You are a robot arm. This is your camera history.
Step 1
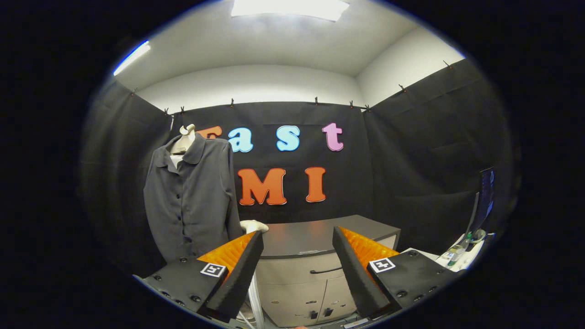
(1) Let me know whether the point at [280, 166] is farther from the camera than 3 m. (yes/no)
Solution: no
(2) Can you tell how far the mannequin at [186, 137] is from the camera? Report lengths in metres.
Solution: 0.52 m
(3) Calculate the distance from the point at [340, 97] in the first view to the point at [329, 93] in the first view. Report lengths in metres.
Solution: 0.17 m
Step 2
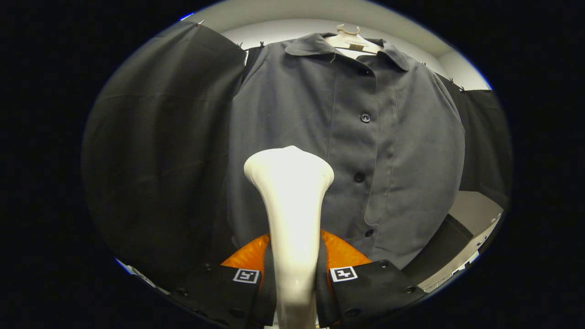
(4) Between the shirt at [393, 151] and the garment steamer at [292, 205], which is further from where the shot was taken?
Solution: the shirt
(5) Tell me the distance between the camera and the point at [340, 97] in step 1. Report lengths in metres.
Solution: 1.96 m
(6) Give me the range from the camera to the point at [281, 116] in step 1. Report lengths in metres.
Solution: 1.35 m
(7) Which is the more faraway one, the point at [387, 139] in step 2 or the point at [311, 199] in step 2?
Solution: the point at [387, 139] in step 2
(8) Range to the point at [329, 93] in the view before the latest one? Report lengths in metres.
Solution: 1.94 m
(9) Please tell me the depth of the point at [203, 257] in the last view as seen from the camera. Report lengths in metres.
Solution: 0.63 m
